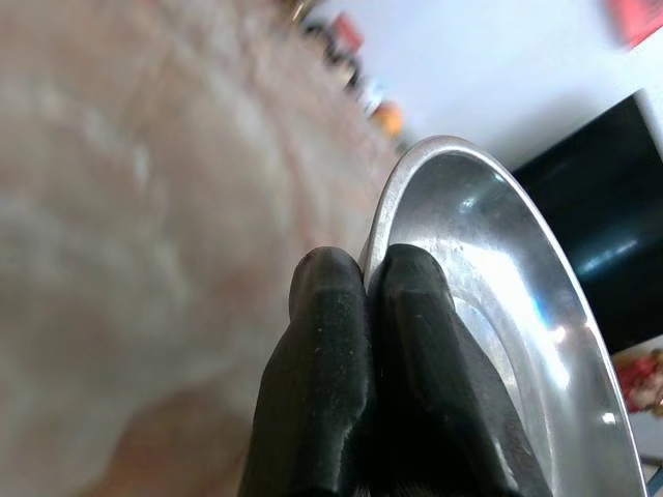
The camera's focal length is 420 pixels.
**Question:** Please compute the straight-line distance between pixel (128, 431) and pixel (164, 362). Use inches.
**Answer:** 1.0 in

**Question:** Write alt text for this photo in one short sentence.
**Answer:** A black two-fingered gripper grasps the rim of a shiny metal dish in a room with a blurry, mottled surface.

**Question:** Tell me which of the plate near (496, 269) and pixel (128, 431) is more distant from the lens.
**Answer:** The plate near (496, 269)

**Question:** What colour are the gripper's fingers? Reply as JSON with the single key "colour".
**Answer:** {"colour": "black"}

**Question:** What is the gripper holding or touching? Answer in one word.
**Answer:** Dish

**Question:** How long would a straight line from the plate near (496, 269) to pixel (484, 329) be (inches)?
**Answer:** 1.3 in

